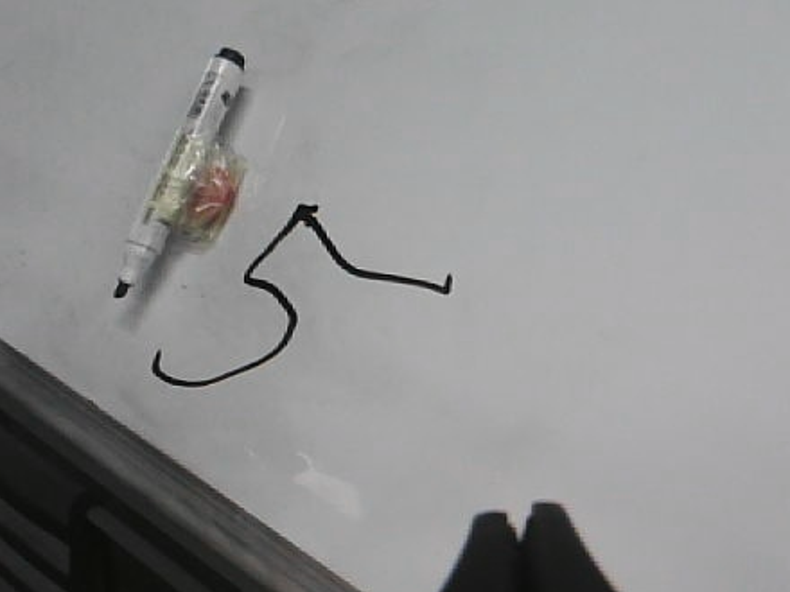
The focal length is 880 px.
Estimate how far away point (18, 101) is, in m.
0.492
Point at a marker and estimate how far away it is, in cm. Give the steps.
Location: (219, 85)
Endpoints: (121, 297), (236, 50)
Apparent size = sqrt((236 - 121)**2 + (297 - 50)**2) = 272 px
Real size ~ 13.2 cm
Depth = focal length * real size / apparent size = 880 * 13.2 / 272 = 42.7 cm
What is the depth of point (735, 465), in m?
0.306
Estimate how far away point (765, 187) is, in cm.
33.7
